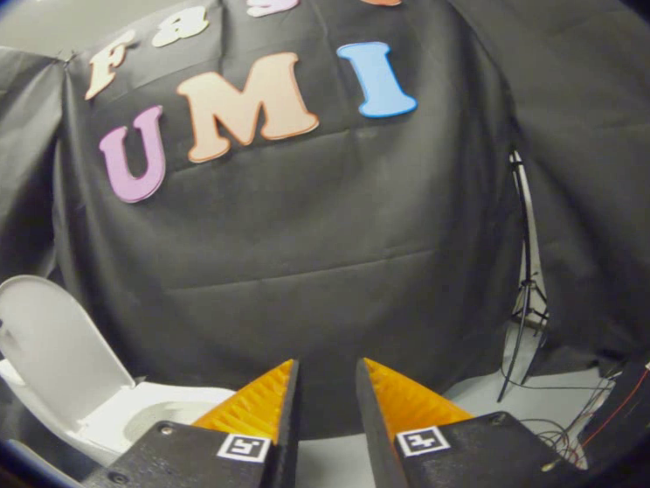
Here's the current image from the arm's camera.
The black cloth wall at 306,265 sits 27.6 inches from the camera.
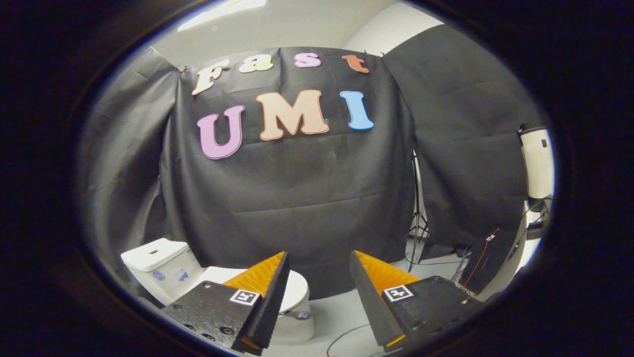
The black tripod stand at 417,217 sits 38.2 inches from the camera.
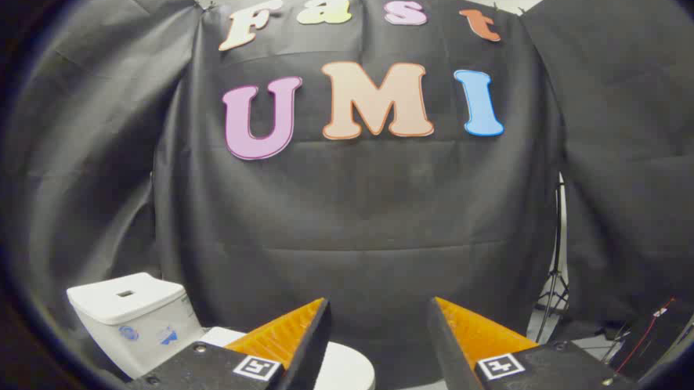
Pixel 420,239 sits 28.9 inches from the camera.
